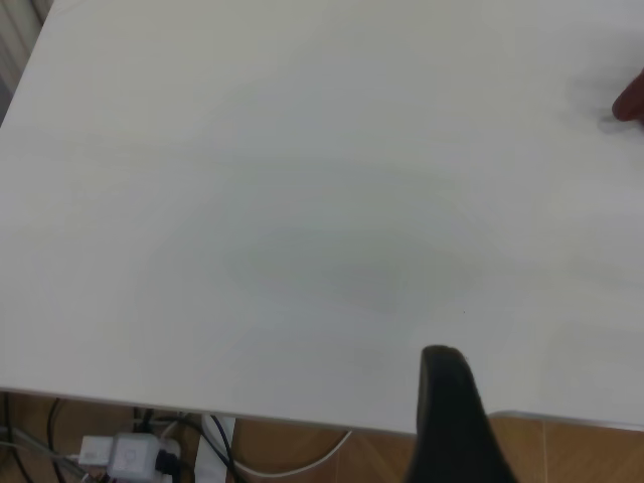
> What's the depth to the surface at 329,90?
593 millimeters
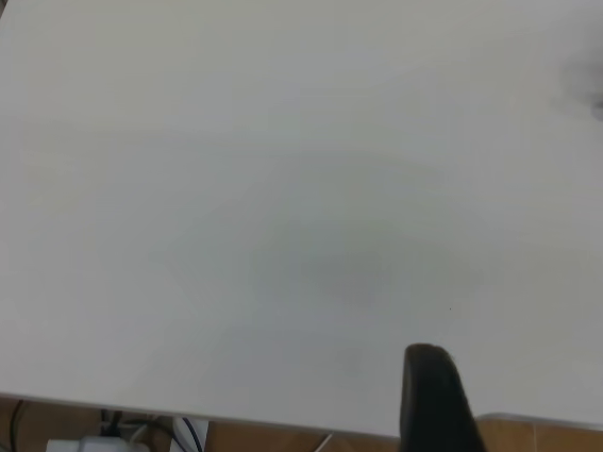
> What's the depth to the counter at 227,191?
538 millimeters
